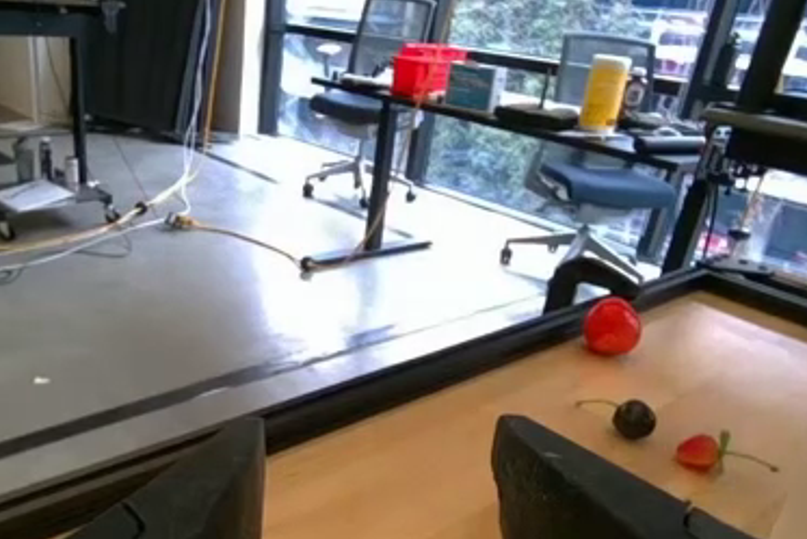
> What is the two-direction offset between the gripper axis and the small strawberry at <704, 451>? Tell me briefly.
Shift 9.2 in right and 6.3 in down.
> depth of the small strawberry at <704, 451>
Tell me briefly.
It's roughly 17.0 in from the lens.
